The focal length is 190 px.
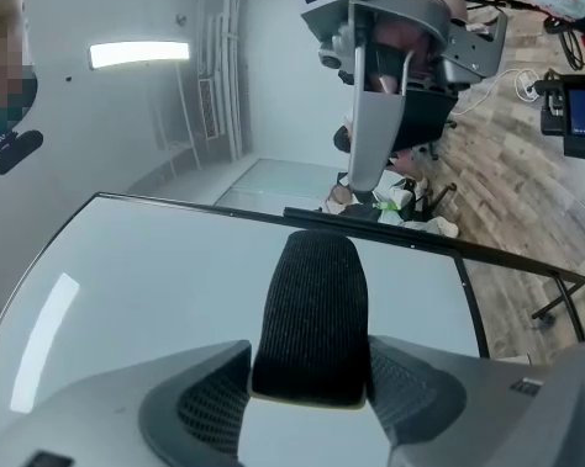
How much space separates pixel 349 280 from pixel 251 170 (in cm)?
306.8

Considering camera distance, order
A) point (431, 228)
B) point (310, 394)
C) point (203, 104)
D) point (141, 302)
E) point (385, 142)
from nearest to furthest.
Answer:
1. point (310, 394)
2. point (385, 142)
3. point (141, 302)
4. point (431, 228)
5. point (203, 104)

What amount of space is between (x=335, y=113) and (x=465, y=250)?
301.1 centimetres

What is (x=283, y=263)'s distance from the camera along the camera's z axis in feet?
0.414

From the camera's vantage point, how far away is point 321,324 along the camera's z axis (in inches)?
3.79

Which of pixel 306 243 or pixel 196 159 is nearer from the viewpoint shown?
pixel 306 243

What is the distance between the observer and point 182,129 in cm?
254.0

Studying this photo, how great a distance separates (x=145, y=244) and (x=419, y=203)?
1805 mm

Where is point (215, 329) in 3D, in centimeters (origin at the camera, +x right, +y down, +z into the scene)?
(-8.6, 10.4, 18.4)

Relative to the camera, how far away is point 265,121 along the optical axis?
2.965 metres

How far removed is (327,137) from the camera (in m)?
2.839

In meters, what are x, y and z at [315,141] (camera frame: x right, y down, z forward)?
(0.360, -1.543, 2.933)

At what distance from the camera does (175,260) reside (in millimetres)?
250

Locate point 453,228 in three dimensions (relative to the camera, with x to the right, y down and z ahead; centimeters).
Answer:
(110.3, -5.1, 102.6)

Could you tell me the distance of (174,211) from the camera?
33.0cm

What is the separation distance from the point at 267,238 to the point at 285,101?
320.8 centimetres

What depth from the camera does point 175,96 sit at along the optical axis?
7.241ft

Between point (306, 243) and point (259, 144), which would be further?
point (259, 144)

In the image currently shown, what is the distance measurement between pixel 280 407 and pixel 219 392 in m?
0.113

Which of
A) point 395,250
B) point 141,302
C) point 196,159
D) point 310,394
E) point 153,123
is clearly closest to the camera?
point 310,394

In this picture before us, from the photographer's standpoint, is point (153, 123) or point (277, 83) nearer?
point (153, 123)

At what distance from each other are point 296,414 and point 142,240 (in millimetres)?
335

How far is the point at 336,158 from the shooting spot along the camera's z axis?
9.827 ft
